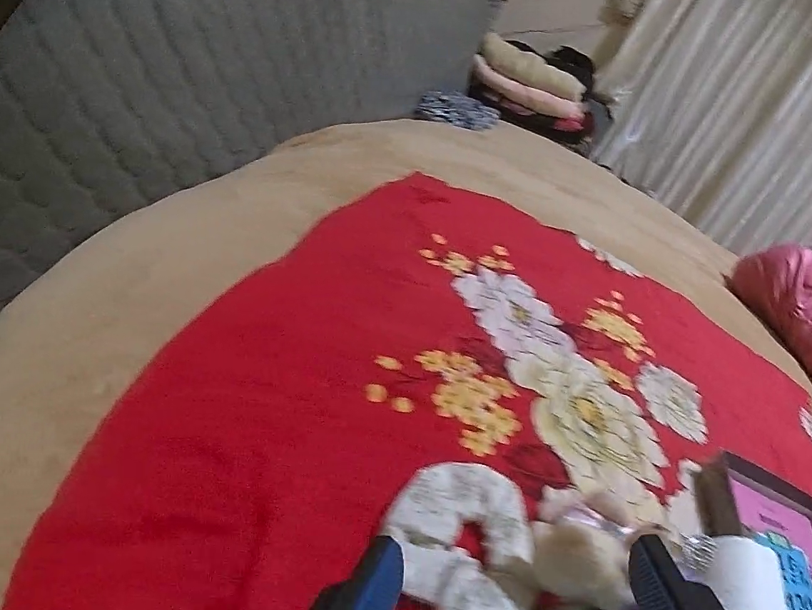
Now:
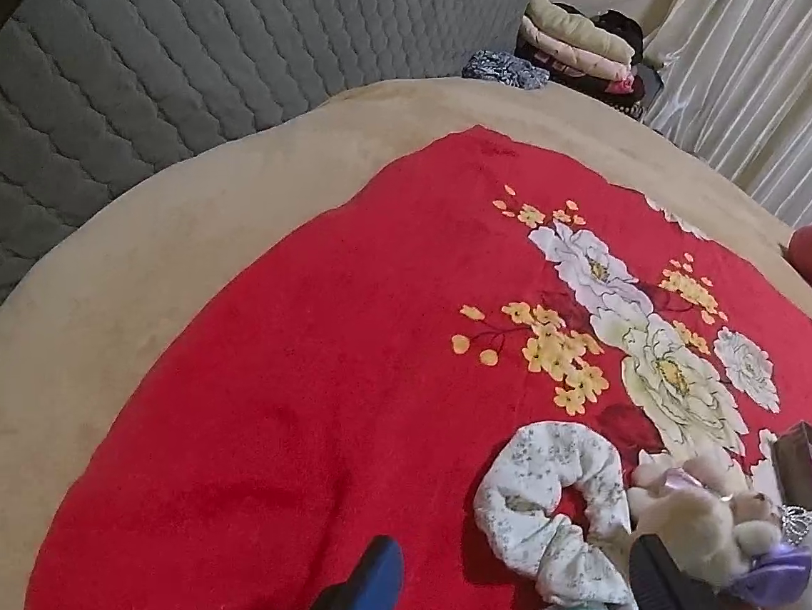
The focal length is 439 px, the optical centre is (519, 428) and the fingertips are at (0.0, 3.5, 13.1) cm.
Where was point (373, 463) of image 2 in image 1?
[291, 500]
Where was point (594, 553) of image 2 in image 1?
[486, 582]
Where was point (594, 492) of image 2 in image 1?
[490, 527]
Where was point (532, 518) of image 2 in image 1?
[430, 550]
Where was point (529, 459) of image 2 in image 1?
[428, 498]
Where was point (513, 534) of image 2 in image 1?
[410, 565]
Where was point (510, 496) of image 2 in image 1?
[410, 531]
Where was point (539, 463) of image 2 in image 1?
[438, 502]
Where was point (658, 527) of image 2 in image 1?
[544, 558]
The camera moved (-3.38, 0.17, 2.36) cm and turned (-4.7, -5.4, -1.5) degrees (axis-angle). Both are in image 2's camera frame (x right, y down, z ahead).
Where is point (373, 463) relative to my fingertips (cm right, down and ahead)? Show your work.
Match in image 1: (291, 500)
Lens distortion: too large to triangulate
Depth by eye ≈ 20.6 cm
Right of the camera ≈ -7.1 cm
Down from the camera ≈ 1.7 cm
Offset = (right, down, depth) - fingertips = (-7.1, 1.7, 20.6) - (0.0, 3.5, 13.1) = (-7.1, -1.8, 7.5) cm
Between the fingers? no
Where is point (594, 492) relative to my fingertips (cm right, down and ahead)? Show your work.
Match in image 1: (490, 527)
Lens distortion: small
With the camera's turn undone = (490, 527) rotated by (4.7, 5.4, 1.5) degrees = (529, 489)
Parallax in x = 529 - 594 = -65 px
Pixels from centre = 529 - 519 = 10 px
Depth = (focal length · move right - pixels from centre · move ahead) / parallax = (439 · (-3.38) - 10 · 2.36) / (-65) = (-1483.82 - 23.6) / (-65) = -1507.42 / (-65) = 23.2 cm
Right of the camera = (x - centre x) · depth / focal length = (594 - 519) · 23.2 / 439 = 4.0 cm
Down from the camera = (y - centre y) · depth / focal length = (492 - 428) · 23.2 / 439 = 3.4 cm
Offset = (right, down, depth) - fingertips = (4.0, 3.4, 23.2) - (0.0, 3.5, 13.1) = (4.0, -0.1, 10.1) cm
Between the fingers? no
